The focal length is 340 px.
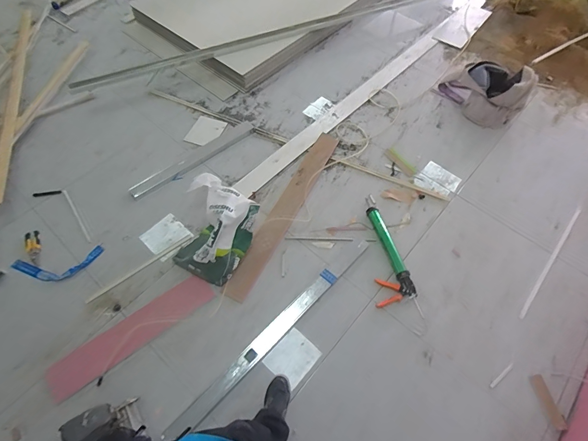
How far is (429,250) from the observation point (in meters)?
1.589

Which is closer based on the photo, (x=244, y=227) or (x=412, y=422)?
(x=412, y=422)

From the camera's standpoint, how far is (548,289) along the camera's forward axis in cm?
148.7

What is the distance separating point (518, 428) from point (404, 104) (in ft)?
5.377

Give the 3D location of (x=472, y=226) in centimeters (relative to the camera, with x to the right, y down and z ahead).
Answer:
(85.6, 3.1, 162.9)

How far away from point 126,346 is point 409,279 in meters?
1.164

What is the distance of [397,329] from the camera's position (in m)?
1.395

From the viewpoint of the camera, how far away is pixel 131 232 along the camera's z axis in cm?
155.7

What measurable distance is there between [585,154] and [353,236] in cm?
130.4

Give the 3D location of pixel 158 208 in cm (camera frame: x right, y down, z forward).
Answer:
(-64.6, -5.6, 162.2)

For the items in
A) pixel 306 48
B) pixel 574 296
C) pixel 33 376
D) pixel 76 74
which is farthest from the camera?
pixel 306 48

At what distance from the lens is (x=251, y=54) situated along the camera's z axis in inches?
81.04

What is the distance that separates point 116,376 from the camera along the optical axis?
120.7 centimetres

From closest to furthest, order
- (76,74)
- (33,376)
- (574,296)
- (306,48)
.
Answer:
(33,376), (574,296), (76,74), (306,48)

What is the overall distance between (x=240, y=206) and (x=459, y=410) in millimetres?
1134

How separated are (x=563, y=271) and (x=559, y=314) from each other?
0.208 meters

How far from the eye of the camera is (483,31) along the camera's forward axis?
2.194 metres

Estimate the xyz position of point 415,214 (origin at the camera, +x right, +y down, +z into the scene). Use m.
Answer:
(0.605, -0.030, 1.685)

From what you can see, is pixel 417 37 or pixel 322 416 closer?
pixel 322 416

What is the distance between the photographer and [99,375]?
3.900 feet

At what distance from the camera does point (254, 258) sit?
5.044ft

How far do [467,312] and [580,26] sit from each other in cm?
188.9

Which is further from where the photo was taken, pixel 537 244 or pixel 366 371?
pixel 537 244
